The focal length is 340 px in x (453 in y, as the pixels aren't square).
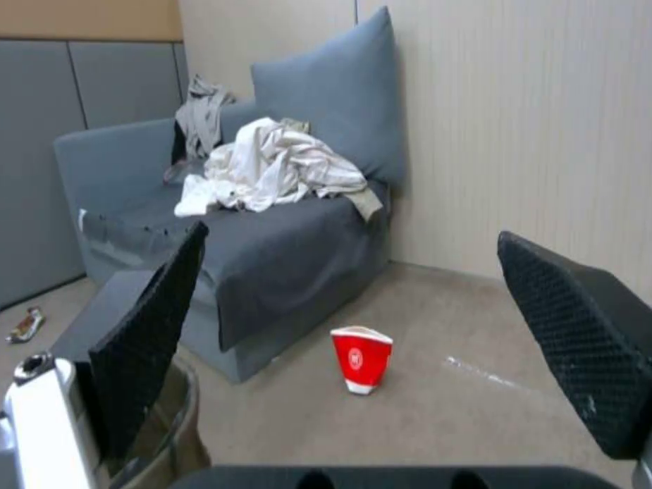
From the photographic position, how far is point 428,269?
1298 millimetres

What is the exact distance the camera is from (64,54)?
5.343 ft

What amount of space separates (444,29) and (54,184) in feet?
5.93

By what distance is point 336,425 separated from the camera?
727 mm

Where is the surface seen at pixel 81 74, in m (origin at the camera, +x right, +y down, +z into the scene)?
(-1.204, -0.628, 1.684)

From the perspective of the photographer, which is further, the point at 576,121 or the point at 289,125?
the point at 289,125

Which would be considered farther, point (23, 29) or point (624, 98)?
point (23, 29)

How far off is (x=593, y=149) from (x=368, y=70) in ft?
2.17

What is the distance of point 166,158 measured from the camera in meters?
1.84

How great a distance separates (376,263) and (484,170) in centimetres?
42.9

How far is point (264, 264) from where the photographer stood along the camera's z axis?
0.84 metres

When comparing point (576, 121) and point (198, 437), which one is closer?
point (198, 437)

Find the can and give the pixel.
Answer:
(165,430)

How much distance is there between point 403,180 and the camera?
122.8cm

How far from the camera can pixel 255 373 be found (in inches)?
36.16

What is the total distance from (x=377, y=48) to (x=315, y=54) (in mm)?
243

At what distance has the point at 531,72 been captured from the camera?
3.155ft

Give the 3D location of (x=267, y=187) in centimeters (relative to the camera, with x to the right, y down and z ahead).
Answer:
(-19.3, -14.0, 112.9)
